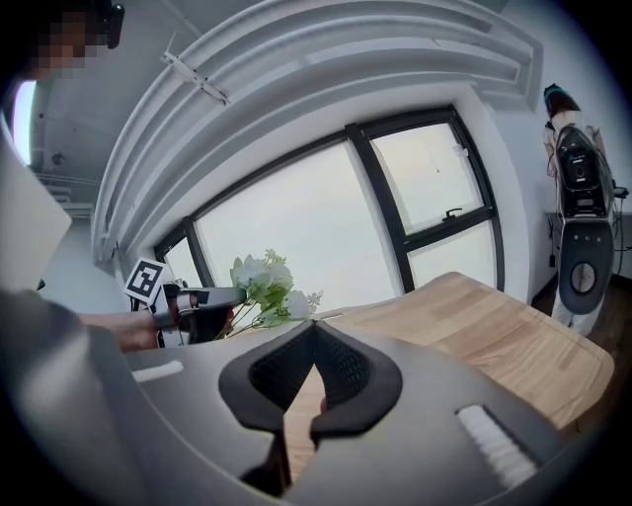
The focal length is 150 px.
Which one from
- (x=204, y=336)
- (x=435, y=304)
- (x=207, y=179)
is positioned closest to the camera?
(x=204, y=336)

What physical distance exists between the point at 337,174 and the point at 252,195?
2.244 feet

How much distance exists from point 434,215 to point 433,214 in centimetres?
1.8

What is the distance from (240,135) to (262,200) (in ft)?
1.606

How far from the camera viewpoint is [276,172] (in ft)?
3.476

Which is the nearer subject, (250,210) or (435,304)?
(435,304)

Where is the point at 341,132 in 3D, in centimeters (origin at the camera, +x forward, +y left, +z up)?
(88.6, -17.9, 79.3)

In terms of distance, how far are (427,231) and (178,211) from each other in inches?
77.37

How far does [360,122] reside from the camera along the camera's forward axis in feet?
2.696

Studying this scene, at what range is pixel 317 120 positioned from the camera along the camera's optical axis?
0.713 meters

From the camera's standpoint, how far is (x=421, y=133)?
0.804 m

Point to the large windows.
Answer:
(295, 222)

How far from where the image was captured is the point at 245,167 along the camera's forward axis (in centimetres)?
93.5

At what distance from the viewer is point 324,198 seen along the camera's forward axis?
1.019 m

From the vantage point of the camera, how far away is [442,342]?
1.007 feet

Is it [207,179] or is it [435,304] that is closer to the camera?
[435,304]

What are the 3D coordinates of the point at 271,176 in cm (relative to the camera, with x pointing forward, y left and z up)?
(107.2, 34.5, 54.7)

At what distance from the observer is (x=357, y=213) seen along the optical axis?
989 mm
